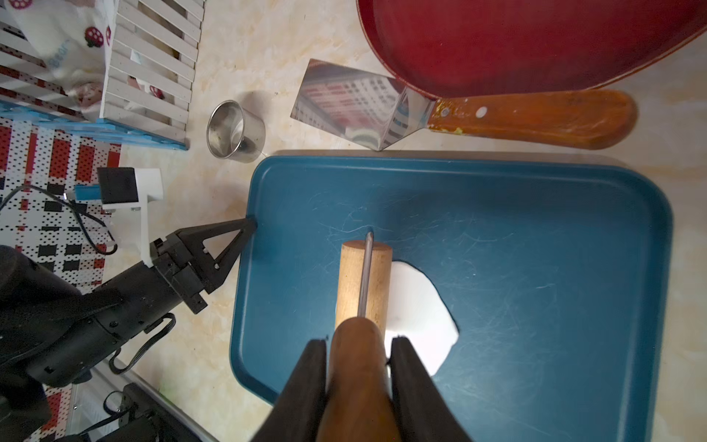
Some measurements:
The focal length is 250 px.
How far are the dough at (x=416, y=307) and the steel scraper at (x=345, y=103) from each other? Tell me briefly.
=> The dough at (x=416, y=307) and the steel scraper at (x=345, y=103) are 0.216 m apart.
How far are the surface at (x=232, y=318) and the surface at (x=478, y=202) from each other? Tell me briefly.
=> The surface at (x=232, y=318) and the surface at (x=478, y=202) are 0.333 m apart.
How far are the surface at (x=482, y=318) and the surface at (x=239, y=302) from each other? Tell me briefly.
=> The surface at (x=482, y=318) and the surface at (x=239, y=302) are 0.281 m apart.
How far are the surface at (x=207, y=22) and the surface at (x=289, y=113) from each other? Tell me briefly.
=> The surface at (x=207, y=22) and the surface at (x=289, y=113) are 0.253 m apart.
